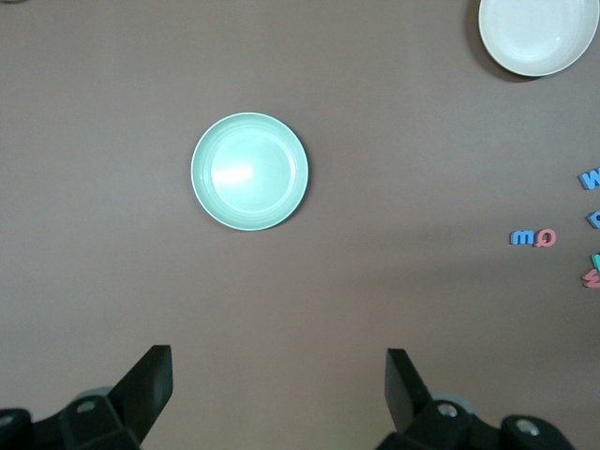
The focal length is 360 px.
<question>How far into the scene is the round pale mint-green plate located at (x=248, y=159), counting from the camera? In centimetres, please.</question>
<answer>63.6 cm</answer>
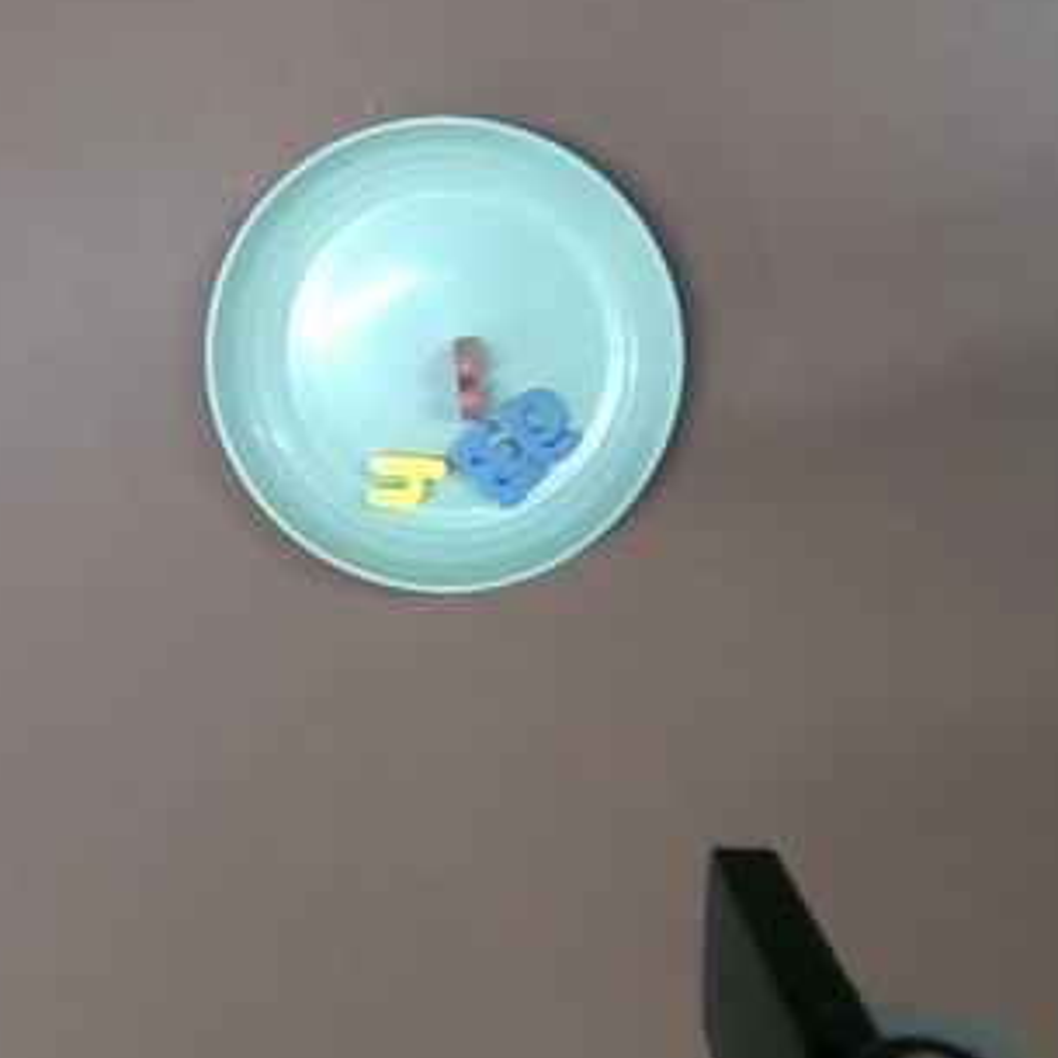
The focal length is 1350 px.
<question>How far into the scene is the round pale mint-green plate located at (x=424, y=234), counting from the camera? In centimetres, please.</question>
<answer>57.9 cm</answer>
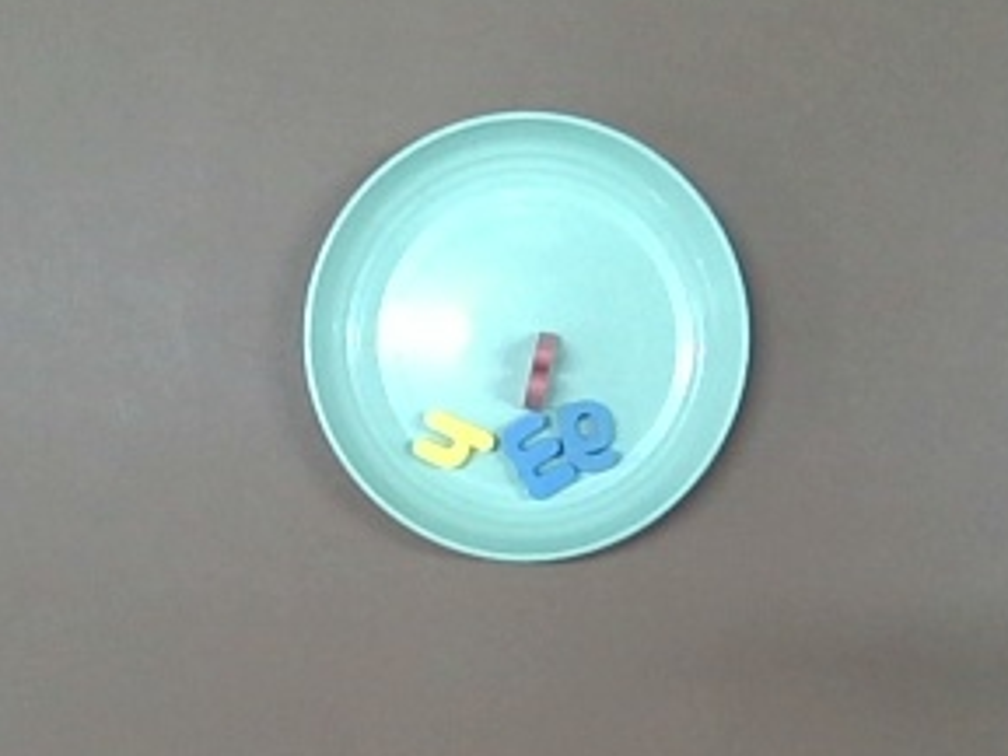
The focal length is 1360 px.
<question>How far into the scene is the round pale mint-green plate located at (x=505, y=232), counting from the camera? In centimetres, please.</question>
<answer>62.3 cm</answer>
